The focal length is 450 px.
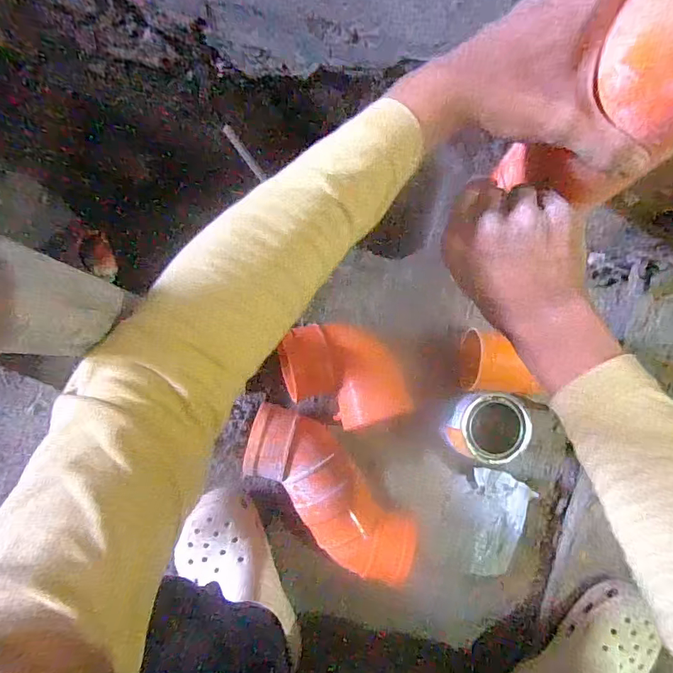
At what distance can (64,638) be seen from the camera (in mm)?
156

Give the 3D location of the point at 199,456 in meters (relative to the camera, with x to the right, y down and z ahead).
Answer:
(-0.073, 0.066, 0.239)

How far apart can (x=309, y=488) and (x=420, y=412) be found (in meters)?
0.174

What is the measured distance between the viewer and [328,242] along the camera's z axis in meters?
0.273

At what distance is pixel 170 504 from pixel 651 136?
0.317 meters

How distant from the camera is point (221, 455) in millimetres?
569

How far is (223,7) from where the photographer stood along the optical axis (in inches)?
23.53

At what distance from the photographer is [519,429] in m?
0.525

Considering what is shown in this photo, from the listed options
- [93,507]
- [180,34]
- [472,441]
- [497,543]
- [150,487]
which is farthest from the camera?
[180,34]

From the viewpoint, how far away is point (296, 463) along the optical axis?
1.679 feet

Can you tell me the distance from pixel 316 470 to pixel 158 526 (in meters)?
0.323

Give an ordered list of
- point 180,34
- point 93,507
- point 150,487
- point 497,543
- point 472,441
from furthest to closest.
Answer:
1. point 180,34
2. point 497,543
3. point 472,441
4. point 150,487
5. point 93,507

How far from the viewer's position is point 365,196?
0.271 meters

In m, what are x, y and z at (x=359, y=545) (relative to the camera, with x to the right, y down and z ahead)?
(0.028, 0.252, 0.516)

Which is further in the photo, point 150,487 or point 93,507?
point 150,487

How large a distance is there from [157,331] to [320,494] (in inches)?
13.53

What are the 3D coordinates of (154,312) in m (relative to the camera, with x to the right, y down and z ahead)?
(-0.097, -0.011, 0.245)

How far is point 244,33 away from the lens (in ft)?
2.023

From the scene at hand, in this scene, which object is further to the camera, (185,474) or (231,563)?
(231,563)

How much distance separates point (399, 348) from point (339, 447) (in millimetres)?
148

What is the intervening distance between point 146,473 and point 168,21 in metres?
0.638

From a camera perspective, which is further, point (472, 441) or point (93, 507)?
point (472, 441)

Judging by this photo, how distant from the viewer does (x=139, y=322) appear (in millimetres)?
243
